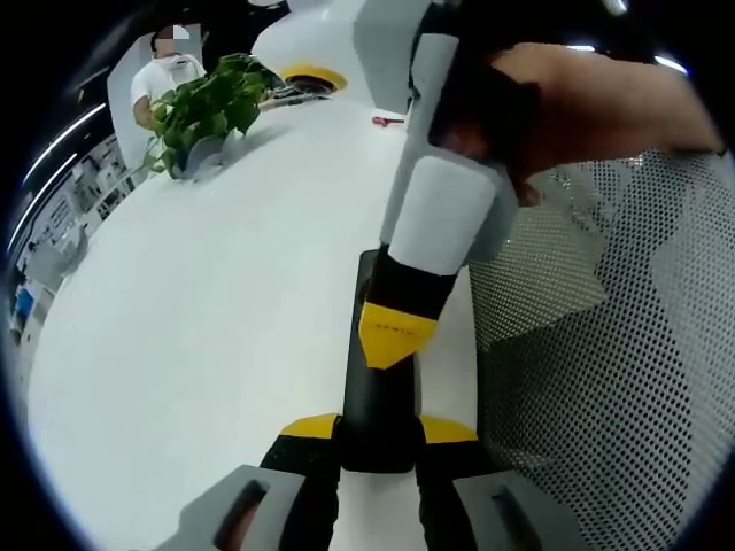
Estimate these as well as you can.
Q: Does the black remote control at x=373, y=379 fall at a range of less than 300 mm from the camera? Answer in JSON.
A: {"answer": true}
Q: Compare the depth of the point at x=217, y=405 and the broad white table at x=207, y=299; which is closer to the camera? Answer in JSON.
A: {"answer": "point at x=217, y=405"}
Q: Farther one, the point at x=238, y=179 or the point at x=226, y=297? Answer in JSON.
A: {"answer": "point at x=238, y=179"}
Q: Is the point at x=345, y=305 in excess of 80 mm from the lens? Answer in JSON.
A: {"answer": true}
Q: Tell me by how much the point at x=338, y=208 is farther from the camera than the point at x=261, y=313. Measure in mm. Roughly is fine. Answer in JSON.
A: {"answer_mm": 84}
